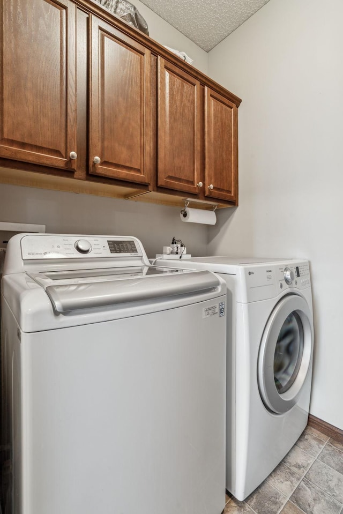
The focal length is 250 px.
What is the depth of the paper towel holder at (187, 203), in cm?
189.8
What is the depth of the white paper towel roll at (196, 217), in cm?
193.4
